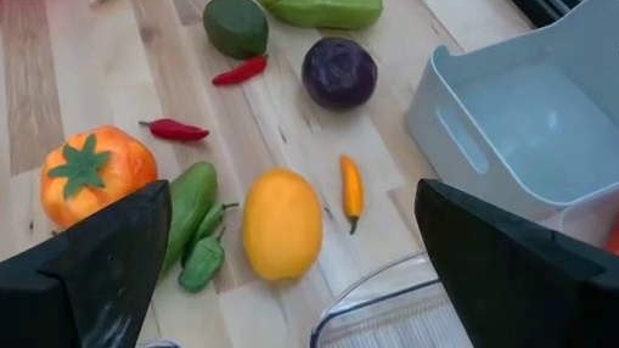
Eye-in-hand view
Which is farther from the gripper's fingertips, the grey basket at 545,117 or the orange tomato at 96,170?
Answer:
the grey basket
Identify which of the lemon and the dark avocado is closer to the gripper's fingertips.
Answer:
the lemon
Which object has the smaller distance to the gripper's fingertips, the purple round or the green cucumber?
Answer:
the purple round
